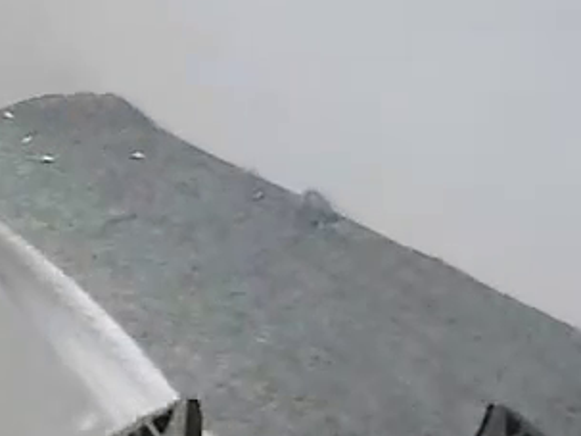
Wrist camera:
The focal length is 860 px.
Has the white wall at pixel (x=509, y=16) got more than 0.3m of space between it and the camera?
Yes
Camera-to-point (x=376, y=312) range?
About 0.509m
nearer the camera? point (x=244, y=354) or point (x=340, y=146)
Point (x=244, y=354)
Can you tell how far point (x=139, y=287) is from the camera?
About 0.516m
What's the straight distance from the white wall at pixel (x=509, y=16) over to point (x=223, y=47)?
About 0.250m
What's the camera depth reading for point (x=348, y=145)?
About 0.616m
